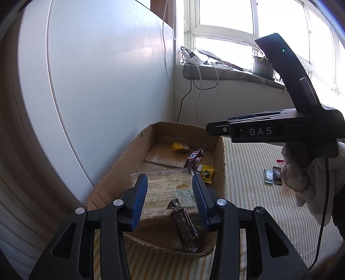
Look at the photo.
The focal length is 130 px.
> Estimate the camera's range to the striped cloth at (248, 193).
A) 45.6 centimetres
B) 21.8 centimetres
B
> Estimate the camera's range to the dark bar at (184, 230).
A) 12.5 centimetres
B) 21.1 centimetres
A
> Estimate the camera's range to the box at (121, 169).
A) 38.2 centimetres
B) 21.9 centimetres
B
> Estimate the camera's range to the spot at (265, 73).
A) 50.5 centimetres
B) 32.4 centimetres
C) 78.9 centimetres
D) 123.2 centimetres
A
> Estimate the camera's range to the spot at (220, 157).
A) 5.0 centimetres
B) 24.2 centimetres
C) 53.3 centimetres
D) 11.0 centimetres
B
